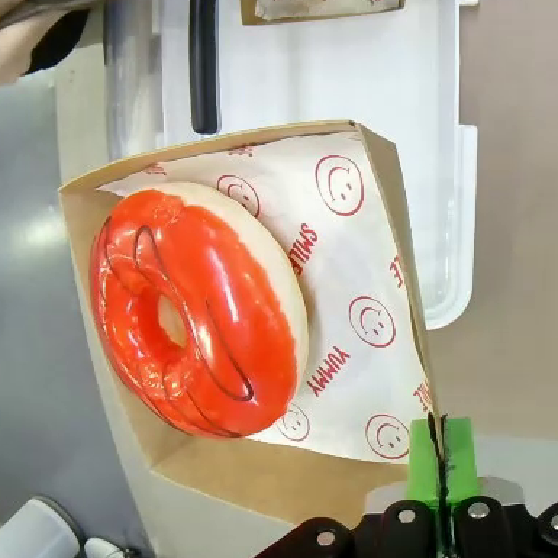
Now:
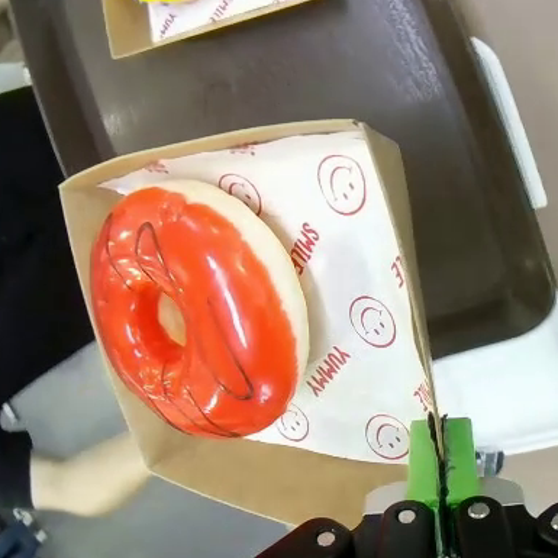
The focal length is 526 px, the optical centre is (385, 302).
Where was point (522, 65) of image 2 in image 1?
out of view
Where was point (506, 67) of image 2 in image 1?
out of view
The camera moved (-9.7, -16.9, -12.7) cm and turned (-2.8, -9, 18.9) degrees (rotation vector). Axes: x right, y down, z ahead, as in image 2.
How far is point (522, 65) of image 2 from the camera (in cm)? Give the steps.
Match in image 1: out of view, so can't triangulate
Depth by eye ≈ 44.9 cm
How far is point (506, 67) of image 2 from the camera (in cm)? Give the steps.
Match in image 1: out of view, so can't triangulate
Depth by eye ≈ 45.1 cm
